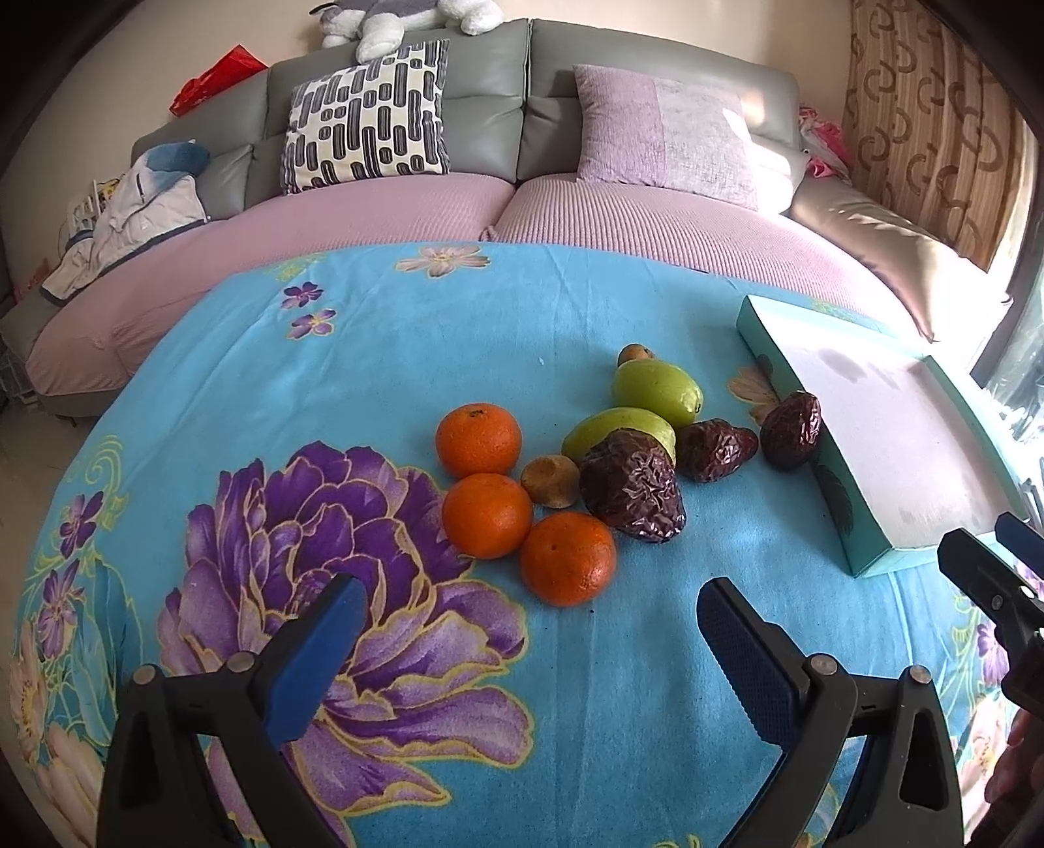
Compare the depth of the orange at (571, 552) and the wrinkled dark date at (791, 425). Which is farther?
wrinkled dark date

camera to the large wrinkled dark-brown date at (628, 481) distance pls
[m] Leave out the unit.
0.139

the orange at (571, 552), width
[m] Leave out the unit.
0.035

